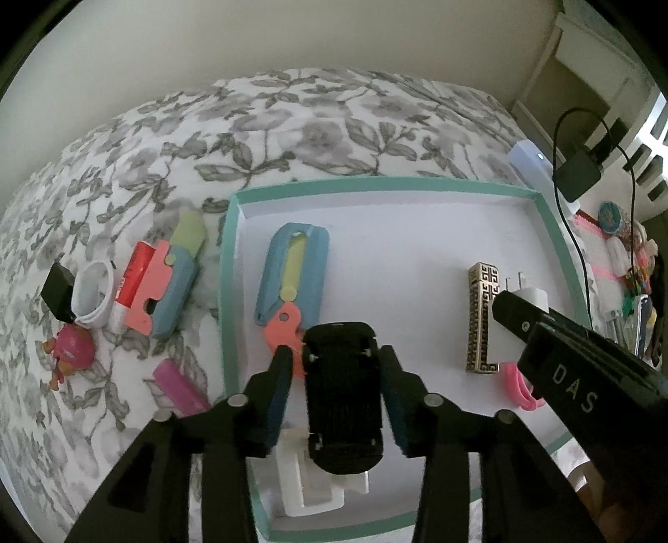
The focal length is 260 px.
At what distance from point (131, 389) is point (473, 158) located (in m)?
0.394

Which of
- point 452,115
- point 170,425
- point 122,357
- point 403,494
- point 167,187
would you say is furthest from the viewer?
point 452,115

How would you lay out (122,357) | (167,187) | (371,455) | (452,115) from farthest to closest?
(452,115) > (167,187) > (122,357) > (371,455)

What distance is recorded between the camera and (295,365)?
0.136m

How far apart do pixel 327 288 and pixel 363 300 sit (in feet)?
0.083

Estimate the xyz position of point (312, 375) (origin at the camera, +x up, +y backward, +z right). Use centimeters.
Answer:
(-3.8, -10.4, -0.9)

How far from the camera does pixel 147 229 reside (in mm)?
183

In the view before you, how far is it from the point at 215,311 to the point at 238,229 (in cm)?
6.0

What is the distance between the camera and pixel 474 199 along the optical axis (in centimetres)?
19.7

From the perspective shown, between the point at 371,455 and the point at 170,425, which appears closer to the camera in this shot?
the point at 170,425

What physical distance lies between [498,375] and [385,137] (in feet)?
0.781

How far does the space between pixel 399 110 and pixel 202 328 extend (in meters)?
0.311

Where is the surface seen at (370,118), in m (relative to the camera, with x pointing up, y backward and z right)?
(0.188, -0.240, 0.042)

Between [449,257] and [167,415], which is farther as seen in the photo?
[449,257]

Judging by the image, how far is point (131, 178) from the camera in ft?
0.665

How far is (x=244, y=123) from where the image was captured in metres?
0.230

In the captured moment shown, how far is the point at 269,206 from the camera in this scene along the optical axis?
0.179m

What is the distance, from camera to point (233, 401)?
3.01 inches

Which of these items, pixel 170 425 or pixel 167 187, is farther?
pixel 167 187

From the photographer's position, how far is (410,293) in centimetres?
17.2

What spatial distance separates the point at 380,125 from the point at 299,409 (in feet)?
0.862

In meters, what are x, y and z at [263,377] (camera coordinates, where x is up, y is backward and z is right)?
(-0.035, -0.092, -0.027)

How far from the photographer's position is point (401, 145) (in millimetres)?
225
